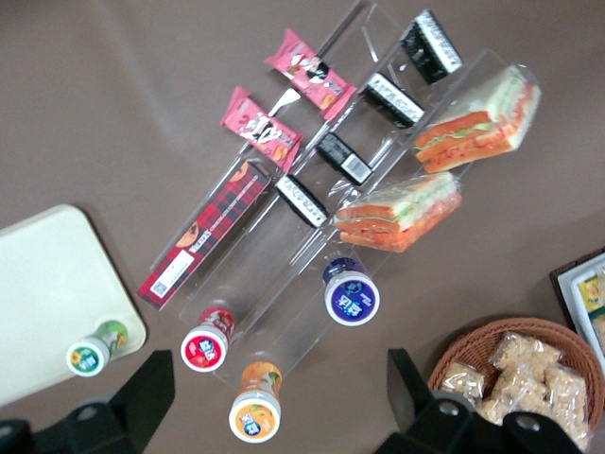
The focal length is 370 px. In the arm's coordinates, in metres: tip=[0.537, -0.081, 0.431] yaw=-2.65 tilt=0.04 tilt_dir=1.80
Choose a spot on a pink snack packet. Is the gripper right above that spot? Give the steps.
Pink snack packet: pixel (295, 61)
Where the gripper would land: (304, 216)
Offset right in the image ≈ -0.005 m
Offset up in the image ≈ 0.219 m
Image right, in the arm's axes = (cos(yaw), sin(yaw)) = (cos(-2.65), sin(-2.65)) = (-0.882, -0.472)
Image up, in the arm's axes = (-sin(yaw), cos(yaw)) = (0.472, -0.882)
Move = offset right × image right + offset up × image up = -0.005 × (-0.882, -0.472) + 0.219 × (0.472, -0.882) = (0.108, -0.191) m
Goal = tip + move = (0.537, -0.081) + (0.108, -0.191) = (0.645, -0.272) m
Distance to move = √(0.108² + (-0.191)²) = 0.219 m
Lined up (within 0.02 m)? 0.219 ≥ 0.02, so no
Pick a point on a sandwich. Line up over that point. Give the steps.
Sandwich: pixel (486, 123)
Where the gripper would land: (304, 216)
Offset right in the image ≈ 0.174 m
Offset up in the image ≈ 0.115 m
Image right, in the arm's axes = (cos(yaw), sin(yaw)) = (cos(-2.65), sin(-2.65)) = (-0.882, -0.472)
Image up, in the arm's axes = (-sin(yaw), cos(yaw)) = (0.472, -0.882)
Move = offset right × image right + offset up × image up = 0.174 × (-0.882, -0.472) + 0.115 × (0.472, -0.882) = (-0.099, -0.184) m
Goal = tip + move = (0.537, -0.081) + (-0.099, -0.184) = (0.438, -0.265) m
Distance to move = √((-0.099)² + (-0.184)²) = 0.209 m
Lined up before moving (within 0.02 m)? 0.209 ≥ 0.02, so no
